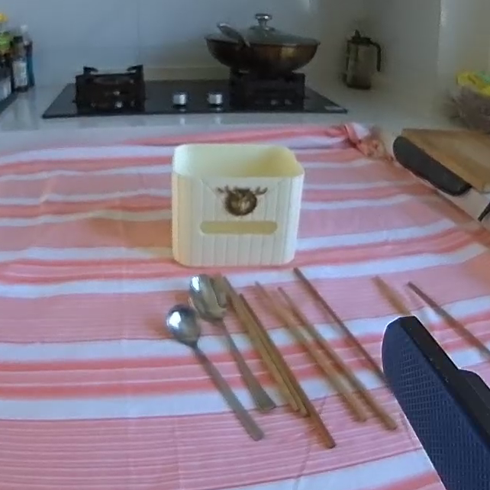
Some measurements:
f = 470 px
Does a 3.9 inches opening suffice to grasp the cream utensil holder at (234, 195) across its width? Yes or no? No.
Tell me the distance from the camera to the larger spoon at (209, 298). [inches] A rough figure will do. Roughly 20 inches.
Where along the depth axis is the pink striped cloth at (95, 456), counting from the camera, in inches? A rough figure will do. Roughly 13 inches.
